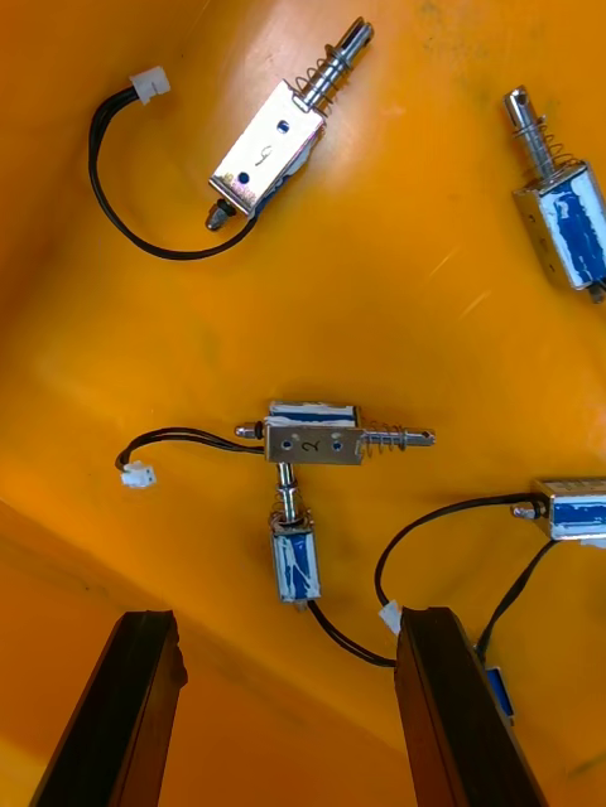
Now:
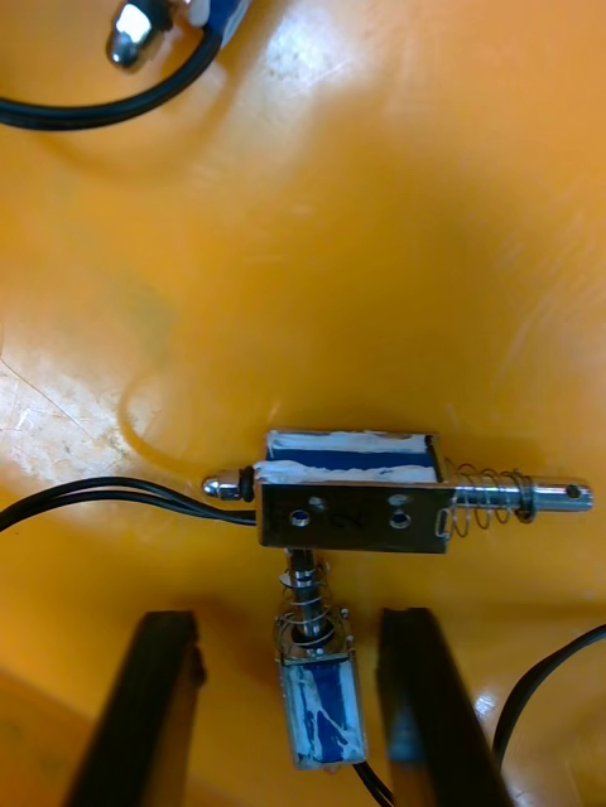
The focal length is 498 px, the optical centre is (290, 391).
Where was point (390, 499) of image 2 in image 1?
[332, 435]
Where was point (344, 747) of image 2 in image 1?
[307, 589]
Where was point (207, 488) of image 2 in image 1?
[237, 432]
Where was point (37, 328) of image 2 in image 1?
[145, 345]
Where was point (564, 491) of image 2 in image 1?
[421, 435]
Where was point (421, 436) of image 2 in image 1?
[351, 407]
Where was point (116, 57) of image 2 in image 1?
[209, 226]
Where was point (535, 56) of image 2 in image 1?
[401, 227]
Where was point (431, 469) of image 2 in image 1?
[353, 421]
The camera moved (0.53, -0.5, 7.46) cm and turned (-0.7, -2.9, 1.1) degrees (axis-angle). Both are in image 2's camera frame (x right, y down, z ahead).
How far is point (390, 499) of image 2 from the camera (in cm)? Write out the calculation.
Same point in image 1: (332, 435)
Lens distortion: small
With the camera's turn undone = (332, 435) rotated by (0.7, 2.9, -1.1) degrees = (358, 428)
Shift in y = 428 - 499 = -71 px
Pixels from centre = 428 - 391 = 37 px
Depth = (focal length × move down - pixels from centre × move ahead) / shift = (498 × (-0.5) - 37 × 7.46) / (-71) = (-249 - 276.02) / (-71) = -525.02 / (-71) = 7.4 cm
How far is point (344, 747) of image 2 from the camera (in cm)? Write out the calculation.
Same point in image 1: (307, 589)
Lens distortion: small
With the camera's turn undone = (307, 589) rotated by (0.7, 2.9, -1.1) degrees = (336, 582)
Shift in y = 582 - 747 = -165 px
Pixels from centre = 582 - 391 = 191 px
Depth = (focal length × move down - pixels from centre × move ahead) / shift = (498 × (-0.5) - 191 × 7.46) / (-165) = (-249 - 1424.86) / (-165) = -1673.86 / (-165) = 10.1 cm
